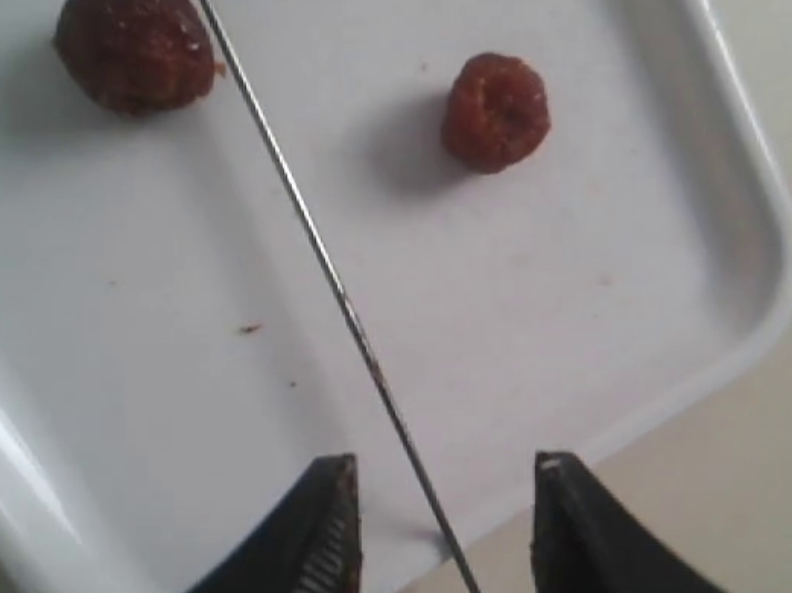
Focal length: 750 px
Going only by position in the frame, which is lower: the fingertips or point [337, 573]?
point [337, 573]
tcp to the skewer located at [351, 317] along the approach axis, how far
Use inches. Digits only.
2.4
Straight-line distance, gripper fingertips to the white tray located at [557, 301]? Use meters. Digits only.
0.080
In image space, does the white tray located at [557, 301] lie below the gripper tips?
no
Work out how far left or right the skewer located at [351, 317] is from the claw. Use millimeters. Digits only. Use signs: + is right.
-22
